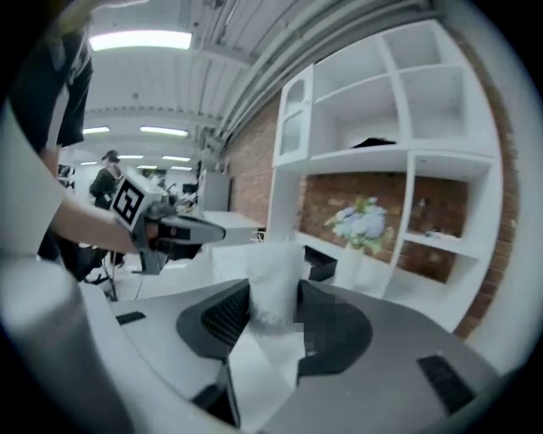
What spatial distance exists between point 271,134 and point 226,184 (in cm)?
154.0

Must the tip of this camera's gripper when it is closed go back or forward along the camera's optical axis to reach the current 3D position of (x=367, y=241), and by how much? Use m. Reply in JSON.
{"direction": "forward", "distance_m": 0.180}

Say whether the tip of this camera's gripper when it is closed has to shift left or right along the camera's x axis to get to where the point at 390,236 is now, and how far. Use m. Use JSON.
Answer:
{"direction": "right", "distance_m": 0.337}

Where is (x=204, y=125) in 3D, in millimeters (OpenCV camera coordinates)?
(-1606, -2117, 2374)

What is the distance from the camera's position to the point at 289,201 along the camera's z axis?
0.91 meters

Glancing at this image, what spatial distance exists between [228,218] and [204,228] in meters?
1.60

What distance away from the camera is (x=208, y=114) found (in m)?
2.32

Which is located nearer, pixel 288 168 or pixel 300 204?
pixel 288 168

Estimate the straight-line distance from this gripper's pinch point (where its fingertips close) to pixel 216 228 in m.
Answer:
0.13

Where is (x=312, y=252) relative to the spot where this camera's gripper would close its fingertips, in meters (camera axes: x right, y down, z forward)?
(0.191, 0.115, 0.473)

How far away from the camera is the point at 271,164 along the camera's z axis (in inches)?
54.44

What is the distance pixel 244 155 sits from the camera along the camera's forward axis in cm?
210.9

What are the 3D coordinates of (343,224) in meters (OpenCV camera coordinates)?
(0.216, 0.024, 0.370)

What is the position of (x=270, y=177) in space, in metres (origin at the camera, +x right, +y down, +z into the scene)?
(-0.039, -0.439, 1.404)

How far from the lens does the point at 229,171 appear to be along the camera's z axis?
2.96 metres

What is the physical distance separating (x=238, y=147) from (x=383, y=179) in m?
2.66

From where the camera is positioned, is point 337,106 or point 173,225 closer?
point 173,225

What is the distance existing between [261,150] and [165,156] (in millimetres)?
4140

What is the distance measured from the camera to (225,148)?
3.54 meters

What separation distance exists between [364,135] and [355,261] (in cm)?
64.1

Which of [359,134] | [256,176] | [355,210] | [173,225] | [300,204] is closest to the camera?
[173,225]

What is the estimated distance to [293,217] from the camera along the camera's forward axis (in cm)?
95.8

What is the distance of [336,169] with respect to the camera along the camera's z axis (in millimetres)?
630

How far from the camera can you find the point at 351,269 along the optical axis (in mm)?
369

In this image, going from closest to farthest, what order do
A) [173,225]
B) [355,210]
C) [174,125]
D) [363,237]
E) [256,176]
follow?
[173,225] → [363,237] → [355,210] → [256,176] → [174,125]

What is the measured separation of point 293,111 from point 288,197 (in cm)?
55.5

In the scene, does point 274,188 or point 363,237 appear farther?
point 274,188
